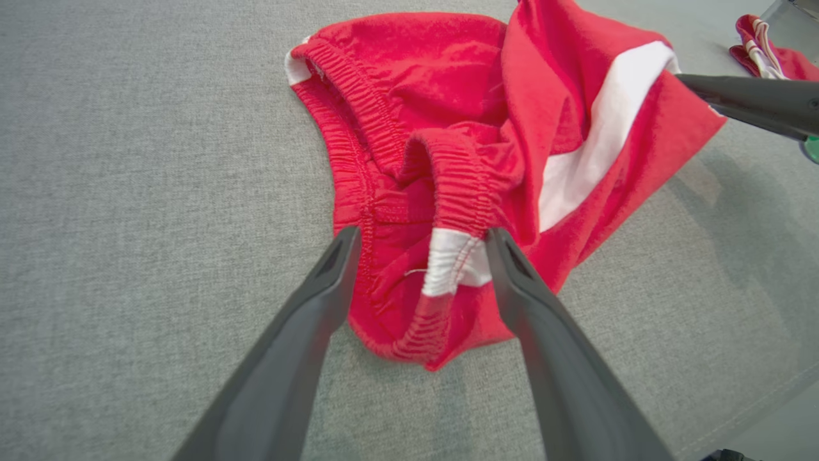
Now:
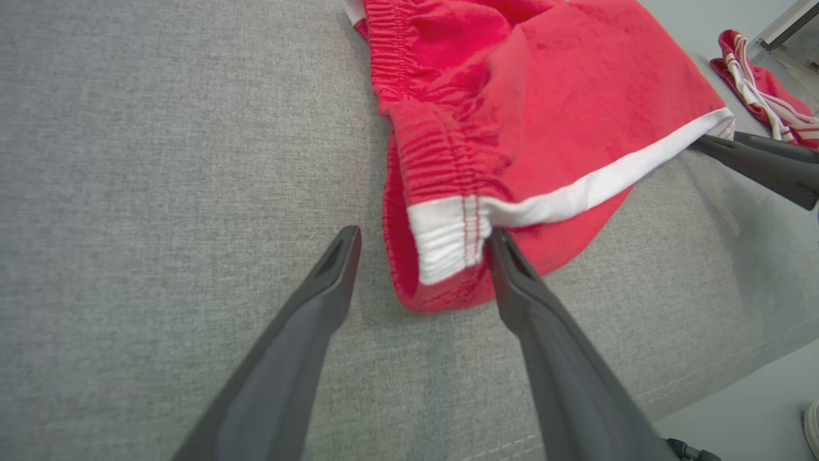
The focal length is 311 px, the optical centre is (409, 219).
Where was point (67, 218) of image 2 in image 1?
[125, 370]
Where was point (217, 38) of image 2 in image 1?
[232, 153]
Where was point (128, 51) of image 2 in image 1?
[153, 184]
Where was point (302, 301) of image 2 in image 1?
on the gripper
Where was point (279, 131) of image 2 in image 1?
[301, 244]
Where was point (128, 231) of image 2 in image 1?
[179, 374]
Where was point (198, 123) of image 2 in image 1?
[226, 250]
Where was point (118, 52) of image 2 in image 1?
[144, 186]
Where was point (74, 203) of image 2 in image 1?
[129, 354]
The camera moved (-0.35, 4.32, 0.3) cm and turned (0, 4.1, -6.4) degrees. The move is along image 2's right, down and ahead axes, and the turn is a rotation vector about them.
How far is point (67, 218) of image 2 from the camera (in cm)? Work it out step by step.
Same point in image 1: (125, 370)
Lens distortion: too large to triangulate
Estimated depth ≈ 9.7 cm
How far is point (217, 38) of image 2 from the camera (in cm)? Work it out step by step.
Same point in image 1: (232, 153)
Lens distortion: small
Without the rotation = (232, 153) rotated by (0, -4.1, 6.4) degrees = (210, 129)
Shift in y = 129 - 38 = 91 px
Pixels from centre = 129 - 219 = -90 px
Depth = (focal length × move down - pixels from centre × move ahead) / shift = (311 × 4.32 - (-90) × 0.3) / 91 = (1343.52 - (-27)) / 91 = 1370.52 / 91 = 15.1 cm
